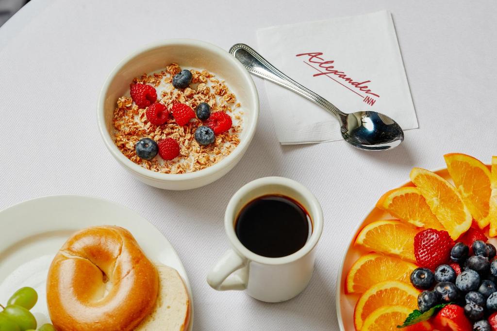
<question>Give me the width of the strawberry @ (432, 247), please.
1) 0.011 m
2) 0.032 m
3) 0.022 m
4) 0.016 m</question>
<answer>2</answer>
<question>Pick the nearer of the berry bowl @ (185, 60) and the white coffee mug @ (265, 267).
1) the berry bowl
2) the white coffee mug</question>
<answer>2</answer>
<question>Let me know whether the berry bowl @ (185, 60) exceeds 0.3 m in width.
1) No
2) Yes</question>
<answer>1</answer>
<question>What's the actual width across the white coffee mug @ (265, 267)?
1) 0.020 m
2) 0.135 m
3) 0.072 m
4) 0.038 m</question>
<answer>3</answer>
